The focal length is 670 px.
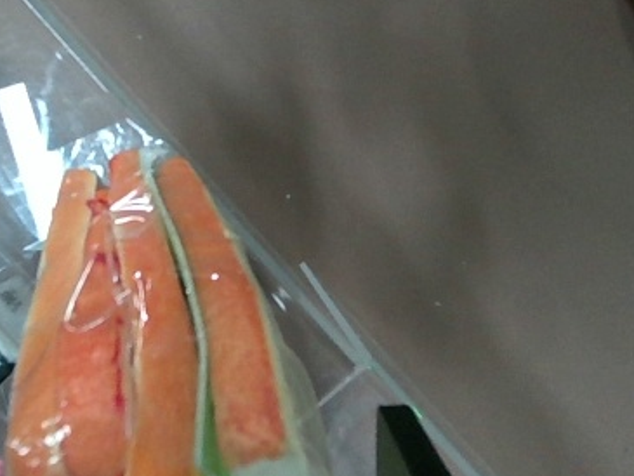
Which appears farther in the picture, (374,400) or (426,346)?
(426,346)

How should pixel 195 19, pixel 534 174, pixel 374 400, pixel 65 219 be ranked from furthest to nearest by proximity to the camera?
pixel 534 174
pixel 195 19
pixel 374 400
pixel 65 219

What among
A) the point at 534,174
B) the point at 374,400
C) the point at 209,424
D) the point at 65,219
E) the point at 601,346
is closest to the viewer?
the point at 209,424

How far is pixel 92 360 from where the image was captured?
0.126 meters

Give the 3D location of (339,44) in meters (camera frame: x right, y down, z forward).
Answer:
(0.011, -0.102, 0.348)

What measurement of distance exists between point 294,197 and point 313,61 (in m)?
0.072

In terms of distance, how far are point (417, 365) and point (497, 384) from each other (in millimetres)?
47

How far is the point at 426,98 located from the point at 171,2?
0.143 metres

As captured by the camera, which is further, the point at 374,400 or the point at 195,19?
the point at 195,19

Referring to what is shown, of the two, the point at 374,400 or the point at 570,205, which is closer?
the point at 374,400

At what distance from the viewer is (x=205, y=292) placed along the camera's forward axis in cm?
13.6

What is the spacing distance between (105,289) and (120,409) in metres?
0.032

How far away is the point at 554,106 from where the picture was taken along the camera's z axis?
373 mm

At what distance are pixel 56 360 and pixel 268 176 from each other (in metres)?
0.235

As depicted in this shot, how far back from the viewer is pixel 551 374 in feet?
1.315

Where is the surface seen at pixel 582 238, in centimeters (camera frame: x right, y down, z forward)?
(14.4, -0.1, 38.9)

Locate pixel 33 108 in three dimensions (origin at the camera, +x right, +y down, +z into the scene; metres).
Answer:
(-0.146, -0.066, 0.326)

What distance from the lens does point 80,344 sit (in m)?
0.129

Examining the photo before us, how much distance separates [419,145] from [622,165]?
0.372 feet

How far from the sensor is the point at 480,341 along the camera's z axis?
391 mm

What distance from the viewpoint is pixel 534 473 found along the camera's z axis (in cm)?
41.1

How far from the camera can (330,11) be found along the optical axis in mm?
344

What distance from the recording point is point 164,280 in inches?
5.51
